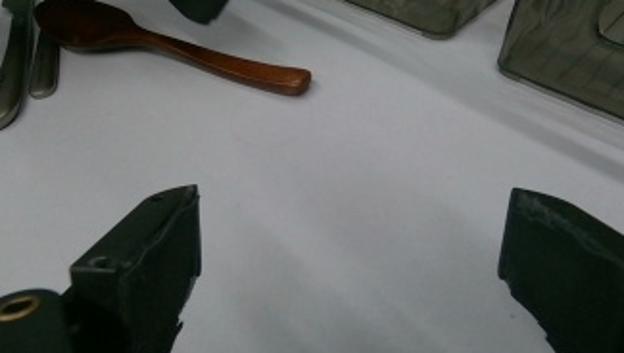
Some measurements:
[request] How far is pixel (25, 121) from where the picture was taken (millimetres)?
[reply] ~209 mm
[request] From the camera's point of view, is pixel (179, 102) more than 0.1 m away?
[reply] yes
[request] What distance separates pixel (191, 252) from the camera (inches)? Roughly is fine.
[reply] ~3 in
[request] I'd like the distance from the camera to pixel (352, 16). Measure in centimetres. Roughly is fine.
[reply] ~25 cm
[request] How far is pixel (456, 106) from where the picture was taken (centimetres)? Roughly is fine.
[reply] ~19 cm
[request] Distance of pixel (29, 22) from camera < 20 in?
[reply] yes
